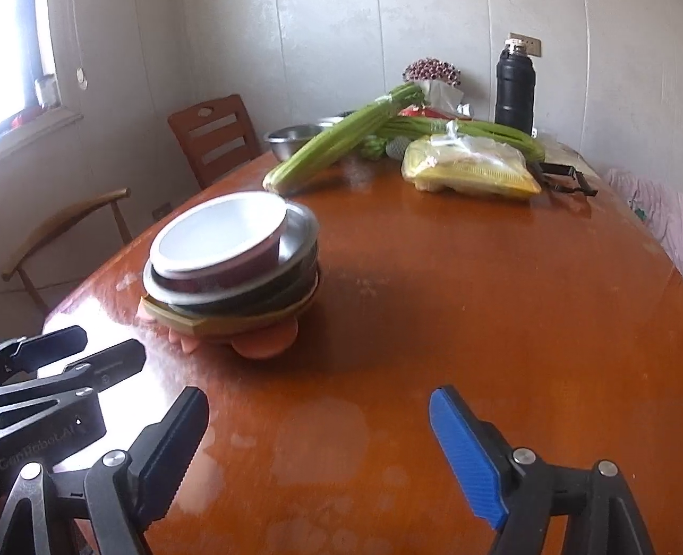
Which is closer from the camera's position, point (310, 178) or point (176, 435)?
point (176, 435)

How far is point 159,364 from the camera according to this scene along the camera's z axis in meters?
0.23

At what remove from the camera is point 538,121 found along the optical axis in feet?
3.14

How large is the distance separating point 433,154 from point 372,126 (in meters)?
0.17

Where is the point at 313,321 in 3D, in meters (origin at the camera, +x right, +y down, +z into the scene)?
(-0.023, 0.036, 0.266)

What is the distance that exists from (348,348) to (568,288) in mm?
242

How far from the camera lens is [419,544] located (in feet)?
0.41

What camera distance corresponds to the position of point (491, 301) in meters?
0.28

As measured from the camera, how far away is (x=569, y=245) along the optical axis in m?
0.35

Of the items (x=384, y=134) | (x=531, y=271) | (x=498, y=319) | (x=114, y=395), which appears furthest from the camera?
(x=384, y=134)

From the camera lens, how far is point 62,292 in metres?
0.77

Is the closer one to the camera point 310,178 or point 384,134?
point 310,178

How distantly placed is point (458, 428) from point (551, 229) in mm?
408

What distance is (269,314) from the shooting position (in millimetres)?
209

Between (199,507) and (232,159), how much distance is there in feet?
4.25

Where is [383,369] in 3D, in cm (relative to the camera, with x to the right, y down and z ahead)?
(3.0, 6.5, 22.3)

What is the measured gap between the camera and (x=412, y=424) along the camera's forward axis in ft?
0.61

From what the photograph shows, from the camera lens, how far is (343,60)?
1046 mm

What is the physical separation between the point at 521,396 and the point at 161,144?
1.44 metres

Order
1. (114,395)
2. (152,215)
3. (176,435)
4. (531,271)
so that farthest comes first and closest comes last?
(152,215)
(531,271)
(114,395)
(176,435)

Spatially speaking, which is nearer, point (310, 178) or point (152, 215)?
point (310, 178)

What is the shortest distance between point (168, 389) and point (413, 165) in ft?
1.41

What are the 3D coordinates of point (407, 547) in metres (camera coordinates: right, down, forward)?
(0.037, 0.139, 0.124)
